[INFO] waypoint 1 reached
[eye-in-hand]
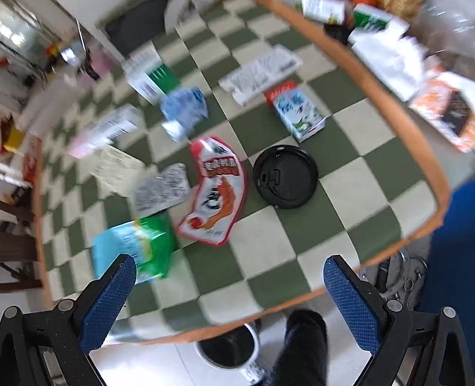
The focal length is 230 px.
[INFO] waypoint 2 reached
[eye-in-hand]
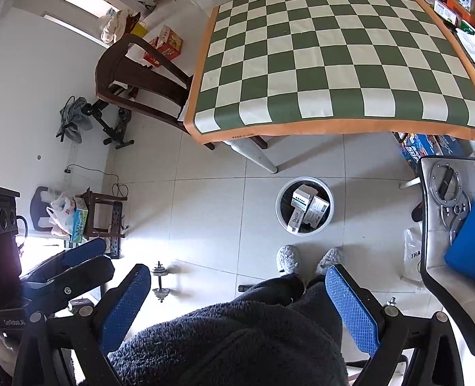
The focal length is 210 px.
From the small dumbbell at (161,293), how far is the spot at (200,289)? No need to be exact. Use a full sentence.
From the small dumbbell at (161,293) to the spot at (200,289) it is 13in.

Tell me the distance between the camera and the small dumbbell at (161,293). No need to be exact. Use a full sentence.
The photo places the small dumbbell at (161,293) at a depth of 54in.

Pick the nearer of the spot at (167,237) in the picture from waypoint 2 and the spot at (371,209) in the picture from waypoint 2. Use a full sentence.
The spot at (167,237) in the picture from waypoint 2 and the spot at (371,209) in the picture from waypoint 2 differ in depth, and the closer of them is the spot at (371,209) in the picture from waypoint 2.

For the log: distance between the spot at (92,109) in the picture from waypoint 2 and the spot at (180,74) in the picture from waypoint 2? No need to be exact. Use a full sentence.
Measured point to point, the spot at (92,109) in the picture from waypoint 2 and the spot at (180,74) in the picture from waypoint 2 are 50in apart.

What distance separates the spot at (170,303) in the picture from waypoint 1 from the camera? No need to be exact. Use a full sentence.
Seen from the camera, the spot at (170,303) in the picture from waypoint 1 lies at a depth of 12in.

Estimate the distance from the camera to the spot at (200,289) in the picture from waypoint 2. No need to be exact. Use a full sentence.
The z-distance from the camera to the spot at (200,289) in the picture from waypoint 2 is 52in.

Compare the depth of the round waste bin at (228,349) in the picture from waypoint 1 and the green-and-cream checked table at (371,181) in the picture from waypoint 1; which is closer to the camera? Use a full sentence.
Between the round waste bin at (228,349) in the picture from waypoint 1 and the green-and-cream checked table at (371,181) in the picture from waypoint 1, the one closer to the camera is the green-and-cream checked table.

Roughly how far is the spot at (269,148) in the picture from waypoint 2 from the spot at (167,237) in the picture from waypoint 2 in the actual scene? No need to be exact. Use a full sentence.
Between the spot at (269,148) in the picture from waypoint 2 and the spot at (167,237) in the picture from waypoint 2, the distance is 39in.

